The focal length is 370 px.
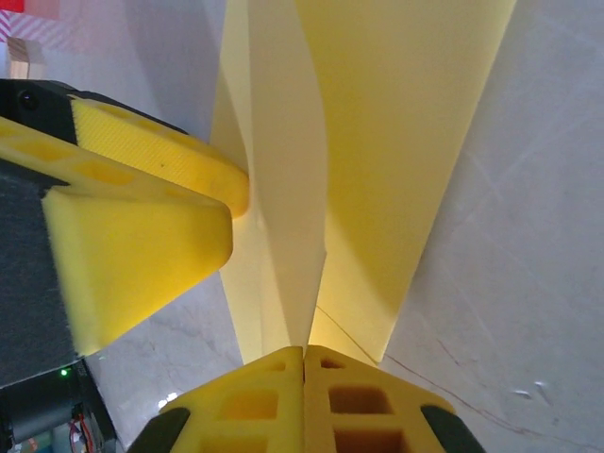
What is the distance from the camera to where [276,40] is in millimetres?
106

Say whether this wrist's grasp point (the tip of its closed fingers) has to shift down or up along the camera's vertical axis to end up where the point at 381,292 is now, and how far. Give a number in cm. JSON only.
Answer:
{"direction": "up", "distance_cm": 1.9}

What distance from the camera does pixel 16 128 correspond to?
78mm

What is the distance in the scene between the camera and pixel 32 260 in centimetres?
6.4

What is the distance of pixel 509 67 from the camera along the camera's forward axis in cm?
6.5

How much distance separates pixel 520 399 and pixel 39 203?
3.72 inches

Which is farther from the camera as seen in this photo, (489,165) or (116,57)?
(116,57)

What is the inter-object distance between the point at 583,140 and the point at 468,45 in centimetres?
2.6

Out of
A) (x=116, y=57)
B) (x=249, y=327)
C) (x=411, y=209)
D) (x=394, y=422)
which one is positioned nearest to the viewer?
(x=394, y=422)

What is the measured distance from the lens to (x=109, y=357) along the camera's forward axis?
306 mm

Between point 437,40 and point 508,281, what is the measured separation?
0.161 feet

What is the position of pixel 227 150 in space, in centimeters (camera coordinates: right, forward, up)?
(-2.5, 13.3, 2.8)

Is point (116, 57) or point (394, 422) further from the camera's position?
point (116, 57)

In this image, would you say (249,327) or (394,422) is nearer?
(394,422)

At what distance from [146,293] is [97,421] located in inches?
13.85

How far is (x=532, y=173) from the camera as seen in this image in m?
0.064

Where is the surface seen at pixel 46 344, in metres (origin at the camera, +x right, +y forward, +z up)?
(-0.048, 0.070, -0.022)

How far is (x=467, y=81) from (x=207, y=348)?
0.488 feet

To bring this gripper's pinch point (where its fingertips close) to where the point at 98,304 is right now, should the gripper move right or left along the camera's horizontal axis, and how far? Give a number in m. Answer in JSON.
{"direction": "left", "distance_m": 0.039}

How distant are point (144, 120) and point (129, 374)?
21.3cm

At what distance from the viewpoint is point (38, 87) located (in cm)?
11.4

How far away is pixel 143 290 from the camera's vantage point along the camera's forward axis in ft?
0.246

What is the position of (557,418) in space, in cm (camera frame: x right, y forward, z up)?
(4.7, 6.7, -3.5)

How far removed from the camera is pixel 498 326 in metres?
0.072

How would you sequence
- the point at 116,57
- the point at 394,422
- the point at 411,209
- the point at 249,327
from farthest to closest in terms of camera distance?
the point at 116,57 > the point at 249,327 > the point at 411,209 > the point at 394,422

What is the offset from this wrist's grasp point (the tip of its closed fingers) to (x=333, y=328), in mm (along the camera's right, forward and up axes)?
(9, 14, 6)

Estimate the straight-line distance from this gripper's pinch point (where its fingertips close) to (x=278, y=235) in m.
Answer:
0.042
